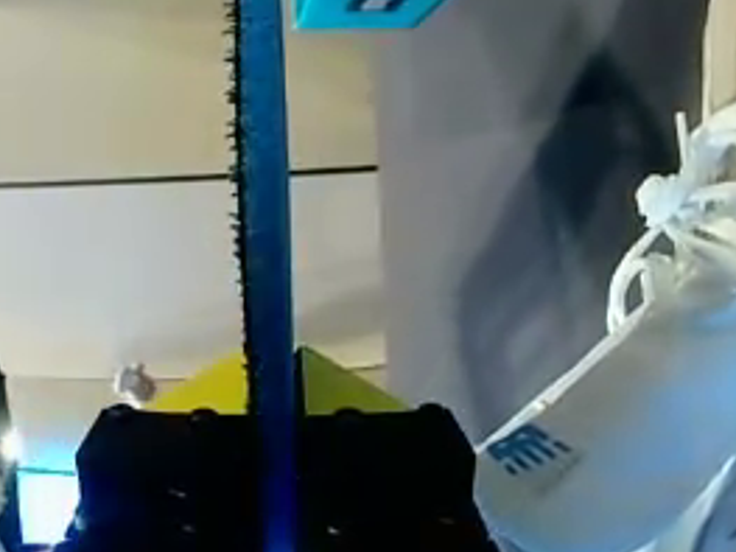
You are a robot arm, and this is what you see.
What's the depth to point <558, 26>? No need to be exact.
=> Roughly 14 inches.
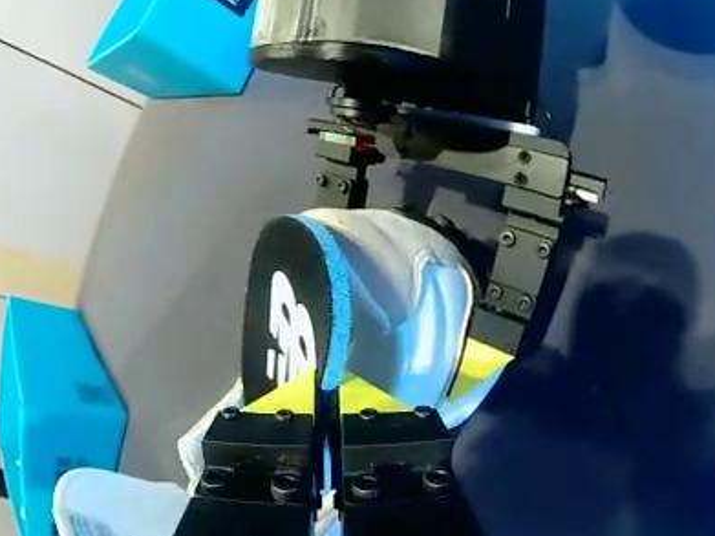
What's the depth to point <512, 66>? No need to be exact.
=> Roughly 4 inches.
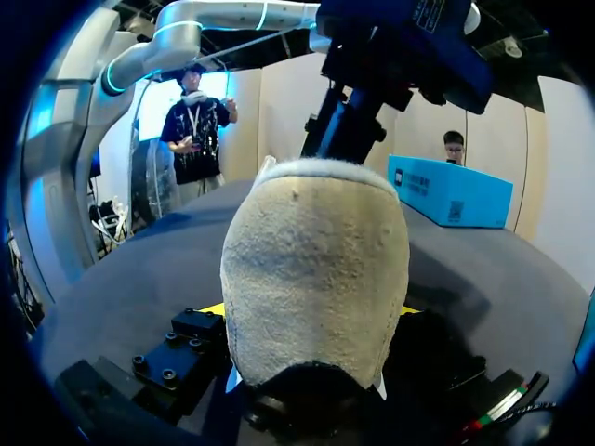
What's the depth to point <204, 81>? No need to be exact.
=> Roughly 53 inches.
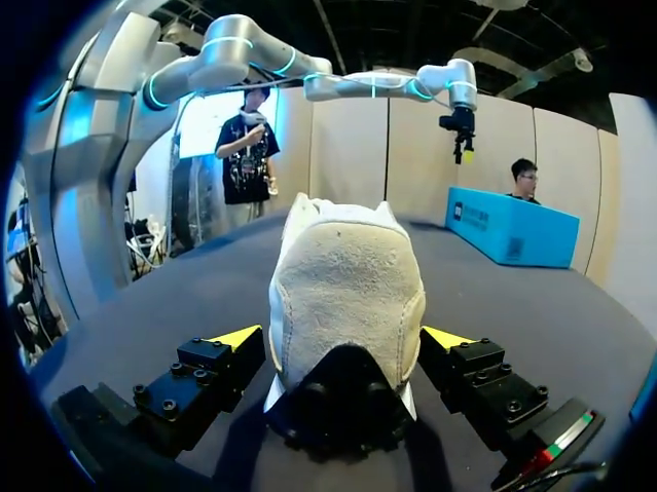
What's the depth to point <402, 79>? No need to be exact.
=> Roughly 21 inches.
